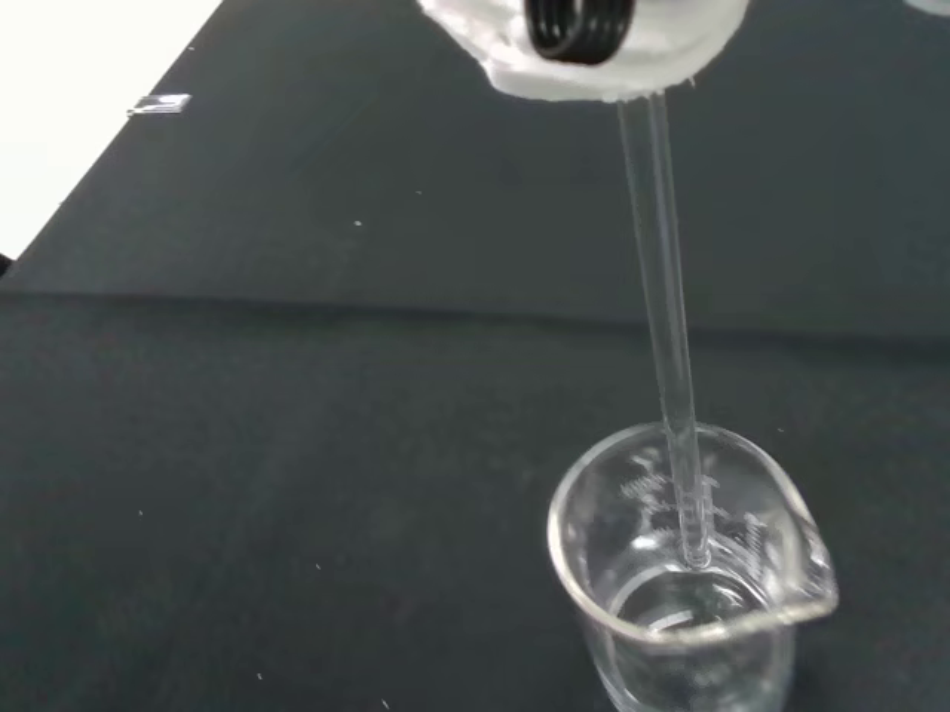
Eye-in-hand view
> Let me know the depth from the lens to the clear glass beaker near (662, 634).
about 22.9 centimeters
